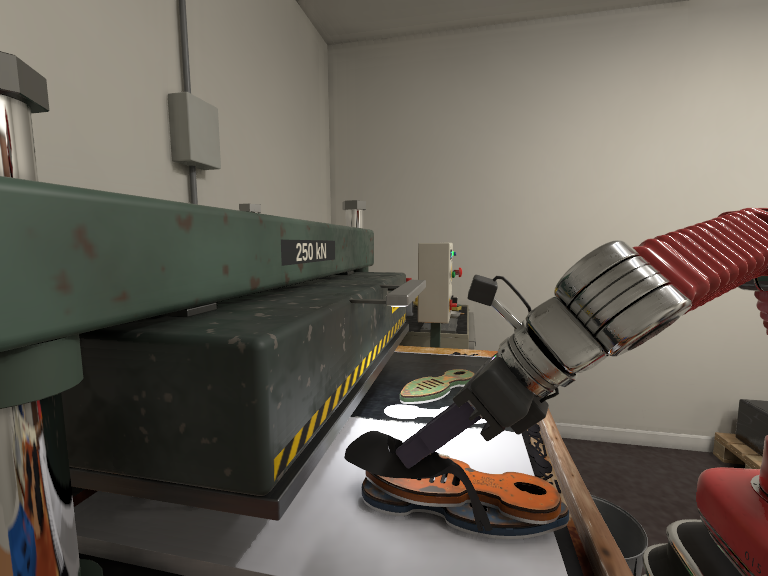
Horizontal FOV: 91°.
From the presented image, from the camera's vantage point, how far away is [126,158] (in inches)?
43.62

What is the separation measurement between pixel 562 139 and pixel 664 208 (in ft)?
2.444

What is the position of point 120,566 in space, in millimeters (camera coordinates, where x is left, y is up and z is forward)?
(327, -345, 467)

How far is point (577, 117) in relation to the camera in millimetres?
2348

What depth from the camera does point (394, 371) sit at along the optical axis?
43.17 inches

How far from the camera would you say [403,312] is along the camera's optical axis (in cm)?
123.2

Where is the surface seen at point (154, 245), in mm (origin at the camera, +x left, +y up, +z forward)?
(259, 48, 426)

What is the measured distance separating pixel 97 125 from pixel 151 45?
0.366 metres

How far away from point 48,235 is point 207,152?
1155 mm

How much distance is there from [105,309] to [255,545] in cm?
33.4

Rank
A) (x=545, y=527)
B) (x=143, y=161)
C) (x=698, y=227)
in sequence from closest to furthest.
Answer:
(x=698, y=227) → (x=545, y=527) → (x=143, y=161)

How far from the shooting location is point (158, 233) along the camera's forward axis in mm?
431

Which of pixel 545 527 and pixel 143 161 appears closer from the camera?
pixel 545 527

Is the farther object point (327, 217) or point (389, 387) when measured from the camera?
point (327, 217)

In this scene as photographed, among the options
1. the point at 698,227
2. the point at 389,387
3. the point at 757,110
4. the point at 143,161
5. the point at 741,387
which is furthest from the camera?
the point at 741,387

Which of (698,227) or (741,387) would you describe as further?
(741,387)

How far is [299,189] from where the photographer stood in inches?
88.34

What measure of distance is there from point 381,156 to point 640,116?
1.612 metres

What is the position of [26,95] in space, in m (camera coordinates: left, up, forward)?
(0.301, 0.162, 0.317)

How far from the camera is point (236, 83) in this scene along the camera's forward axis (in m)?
1.620

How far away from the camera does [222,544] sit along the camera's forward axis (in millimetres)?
469

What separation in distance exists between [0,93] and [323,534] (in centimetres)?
55.9

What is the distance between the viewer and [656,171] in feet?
7.511
